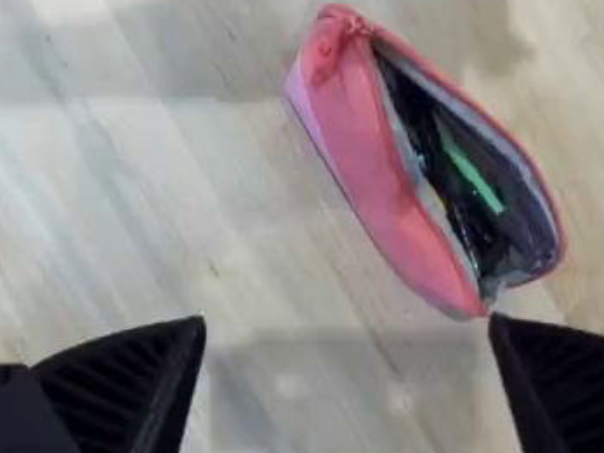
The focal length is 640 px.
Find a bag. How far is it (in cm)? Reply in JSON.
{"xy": [419, 120], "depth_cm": 44.5}
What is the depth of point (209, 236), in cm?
46.4
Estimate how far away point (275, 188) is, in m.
0.468
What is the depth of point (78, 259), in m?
0.455
